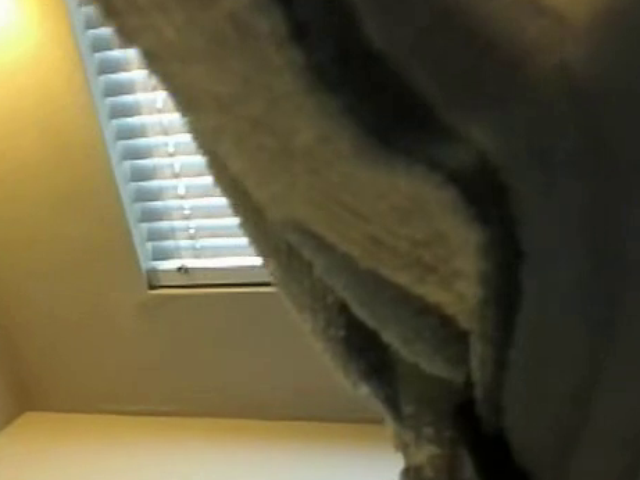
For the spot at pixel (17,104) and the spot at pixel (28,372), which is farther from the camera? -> the spot at pixel (28,372)
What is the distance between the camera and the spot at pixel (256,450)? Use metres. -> 1.95 m
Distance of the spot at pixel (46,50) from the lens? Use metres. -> 1.86 m
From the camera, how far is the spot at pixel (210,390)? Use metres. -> 2.05 m
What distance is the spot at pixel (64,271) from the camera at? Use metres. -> 2.07 m
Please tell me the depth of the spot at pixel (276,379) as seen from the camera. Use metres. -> 1.97 m
